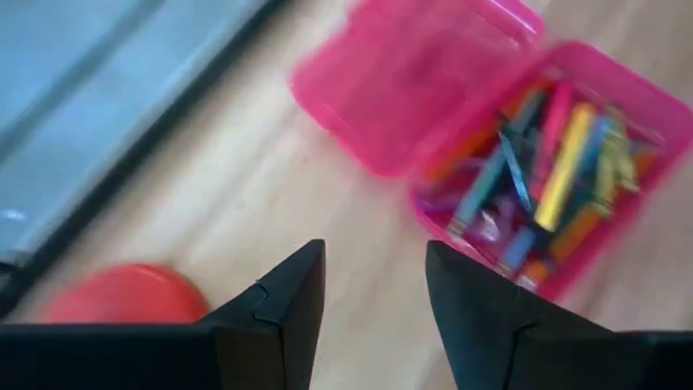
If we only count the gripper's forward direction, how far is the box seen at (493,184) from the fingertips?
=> 186 millimeters
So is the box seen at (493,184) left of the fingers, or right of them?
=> right
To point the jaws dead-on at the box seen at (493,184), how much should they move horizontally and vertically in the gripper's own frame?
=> right: 111 millimeters and down: 35 millimeters
